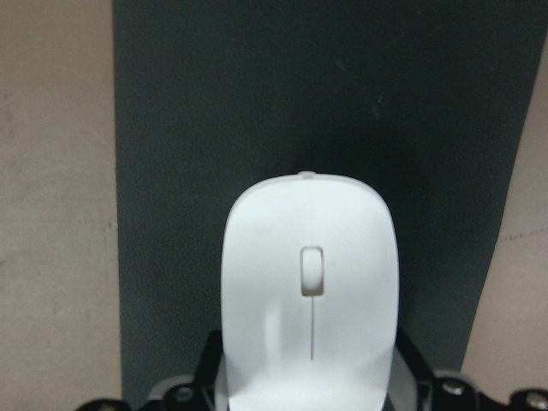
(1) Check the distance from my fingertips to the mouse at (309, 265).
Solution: It's 1.8 in.
